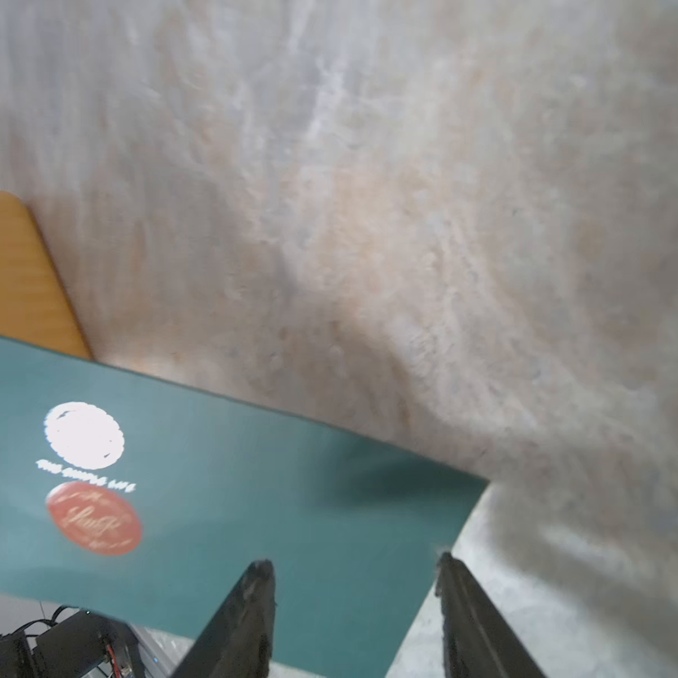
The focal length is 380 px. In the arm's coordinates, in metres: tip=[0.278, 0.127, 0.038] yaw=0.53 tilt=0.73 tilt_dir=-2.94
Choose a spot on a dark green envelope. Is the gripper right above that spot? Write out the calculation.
Dark green envelope: pixel (238, 468)
Where the gripper would land: (417, 516)
Gap right in the picture: about -0.058 m
Gap up in the picture: about 0.005 m
Picture right, in the arm's axes = (cos(yaw), sin(yaw)) = (cos(0.53), sin(0.53)) = (0.863, 0.506)
Picture up, in the arm's axes = (-sin(yaw), cos(yaw)) = (-0.506, 0.863)
Move = gap right * picture right + gap up * picture up = -0.058 * (0.863, 0.506) + 0.005 * (-0.506, 0.863) = (-0.053, -0.025) m
Target = tip + move = (0.278, 0.127) + (-0.053, -0.025) = (0.225, 0.102) m
Length of the move = sqrt((-0.053)^2 + (-0.025)^2) = 0.059 m
Lined up (within 0.02 m)? 0.059 >= 0.02, so no
